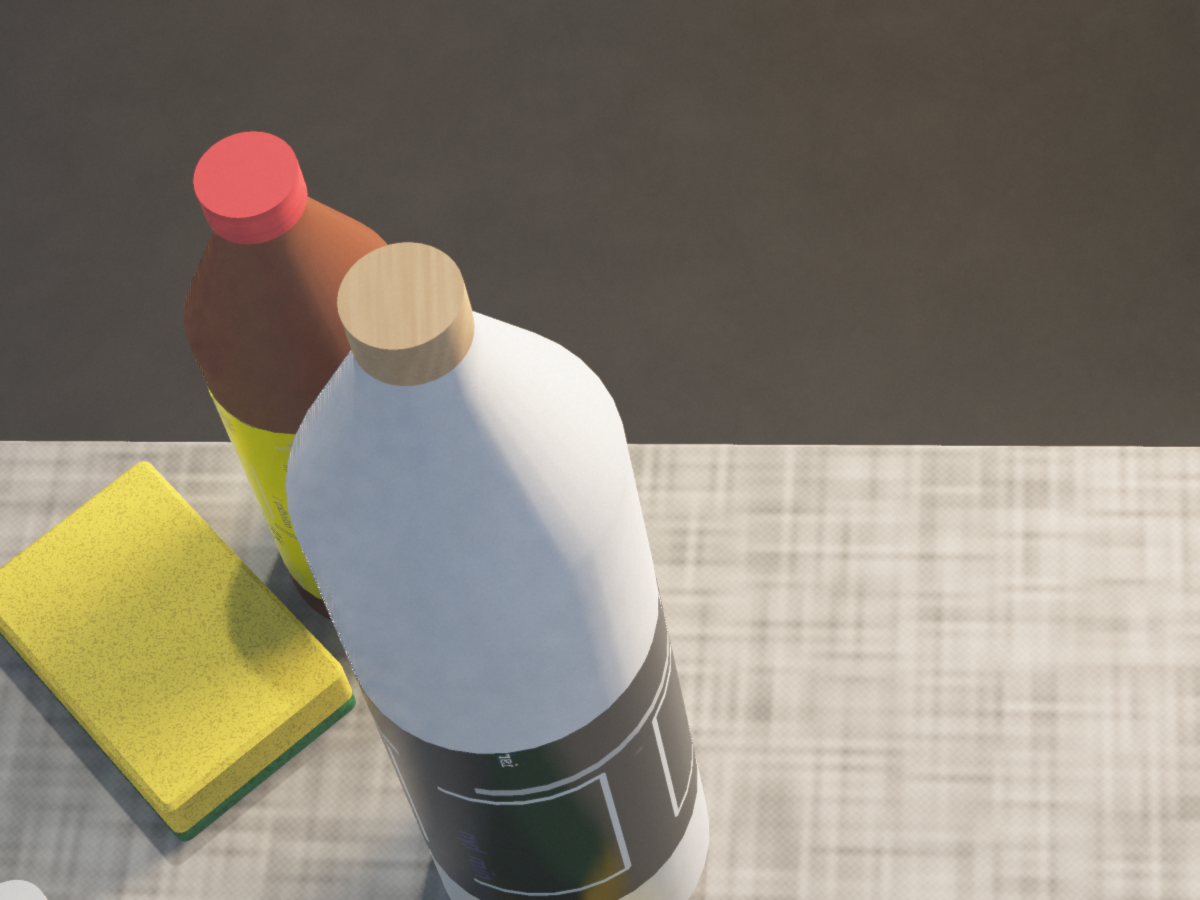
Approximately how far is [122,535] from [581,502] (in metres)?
0.310

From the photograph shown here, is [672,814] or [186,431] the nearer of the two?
[672,814]

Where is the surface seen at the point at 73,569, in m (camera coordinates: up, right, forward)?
(-0.040, -0.177, 1.006)

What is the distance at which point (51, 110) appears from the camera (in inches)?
85.48

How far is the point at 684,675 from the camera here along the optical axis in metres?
0.988

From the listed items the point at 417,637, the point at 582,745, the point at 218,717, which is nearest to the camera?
the point at 417,637

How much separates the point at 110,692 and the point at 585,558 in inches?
11.22

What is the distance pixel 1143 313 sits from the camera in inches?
77.53

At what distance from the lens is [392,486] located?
725mm

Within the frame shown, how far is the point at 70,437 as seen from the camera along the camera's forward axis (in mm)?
2022

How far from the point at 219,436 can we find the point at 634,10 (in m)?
0.439

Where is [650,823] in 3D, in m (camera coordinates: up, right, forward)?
(-0.110, 0.015, 0.883)

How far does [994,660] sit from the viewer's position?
0.977m

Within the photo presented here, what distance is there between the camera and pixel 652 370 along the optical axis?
1993 millimetres

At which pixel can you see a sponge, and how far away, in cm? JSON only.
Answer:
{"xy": [168, 650], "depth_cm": 98.6}

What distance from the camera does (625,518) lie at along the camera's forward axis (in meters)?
0.764

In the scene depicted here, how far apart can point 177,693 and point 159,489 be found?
0.259 ft

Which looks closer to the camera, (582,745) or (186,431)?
(582,745)
